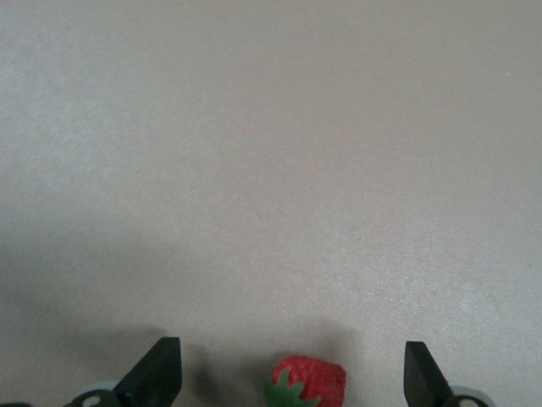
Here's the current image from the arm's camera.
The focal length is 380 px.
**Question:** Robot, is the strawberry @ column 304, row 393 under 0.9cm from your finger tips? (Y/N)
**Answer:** N

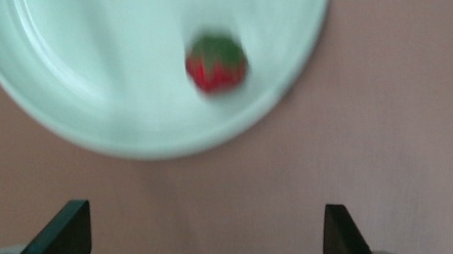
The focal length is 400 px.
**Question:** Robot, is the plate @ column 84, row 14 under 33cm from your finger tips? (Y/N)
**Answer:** Y

